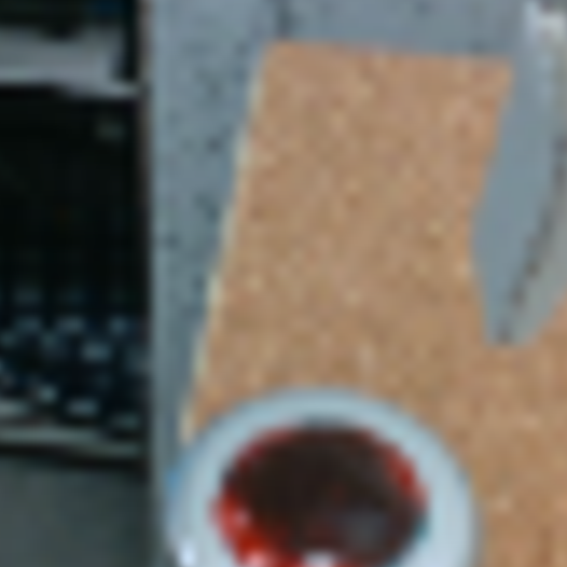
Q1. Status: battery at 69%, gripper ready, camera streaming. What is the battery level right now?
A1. The battery is at 69%.

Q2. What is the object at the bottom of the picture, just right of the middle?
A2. a round whitish object with a dark, red-edged centre

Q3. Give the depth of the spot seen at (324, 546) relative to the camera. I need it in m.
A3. 0.292

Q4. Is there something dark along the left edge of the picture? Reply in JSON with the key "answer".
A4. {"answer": "yes"}

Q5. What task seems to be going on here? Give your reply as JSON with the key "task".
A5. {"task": "unclear, possibly reaching toward something on a tan speckled board"}

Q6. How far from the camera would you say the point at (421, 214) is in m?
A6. 0.422

